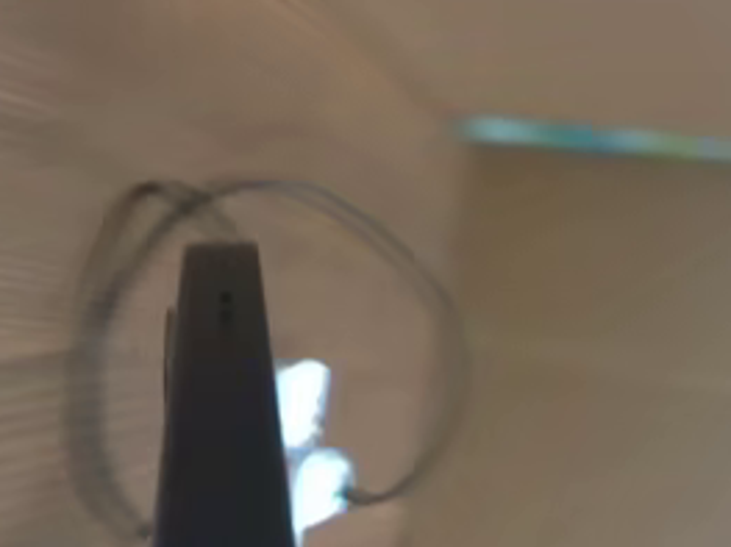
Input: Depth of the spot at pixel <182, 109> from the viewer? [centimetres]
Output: 48.8 cm.
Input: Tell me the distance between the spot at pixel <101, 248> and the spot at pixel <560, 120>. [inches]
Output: 22.8 in.
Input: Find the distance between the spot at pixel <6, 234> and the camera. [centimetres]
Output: 37.5 cm.
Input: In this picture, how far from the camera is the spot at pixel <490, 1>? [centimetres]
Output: 63.0 cm.
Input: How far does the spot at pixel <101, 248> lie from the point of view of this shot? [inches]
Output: 17.2 in.
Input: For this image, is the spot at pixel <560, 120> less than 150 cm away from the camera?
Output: Yes.
